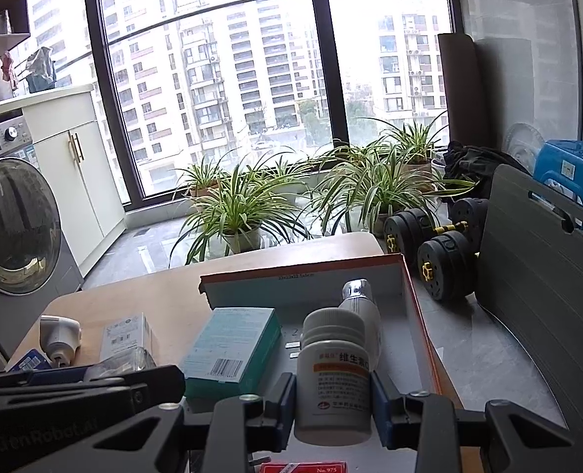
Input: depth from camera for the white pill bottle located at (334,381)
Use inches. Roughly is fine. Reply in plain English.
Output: Approximately 5in.
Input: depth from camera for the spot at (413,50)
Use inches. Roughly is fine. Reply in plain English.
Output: Approximately 66in.
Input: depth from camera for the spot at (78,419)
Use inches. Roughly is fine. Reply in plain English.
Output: Approximately 3in.
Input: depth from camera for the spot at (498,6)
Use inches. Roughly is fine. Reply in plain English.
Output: Approximately 47in.
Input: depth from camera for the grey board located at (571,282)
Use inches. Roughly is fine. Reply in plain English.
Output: Approximately 21in.
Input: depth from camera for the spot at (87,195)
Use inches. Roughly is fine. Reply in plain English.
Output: Approximately 64in.
